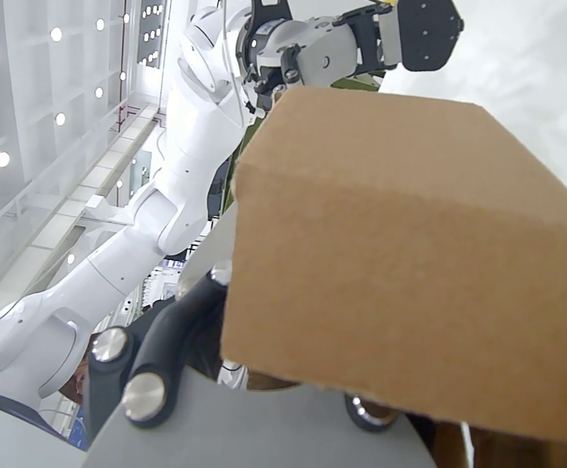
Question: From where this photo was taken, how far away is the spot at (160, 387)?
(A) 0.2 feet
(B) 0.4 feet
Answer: (A) 0.2 feet

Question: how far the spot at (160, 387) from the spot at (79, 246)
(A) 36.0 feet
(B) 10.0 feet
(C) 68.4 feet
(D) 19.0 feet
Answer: (D) 19.0 feet

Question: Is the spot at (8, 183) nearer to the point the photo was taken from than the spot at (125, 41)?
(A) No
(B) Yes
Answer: (B) Yes

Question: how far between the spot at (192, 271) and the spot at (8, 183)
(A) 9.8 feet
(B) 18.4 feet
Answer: (B) 18.4 feet

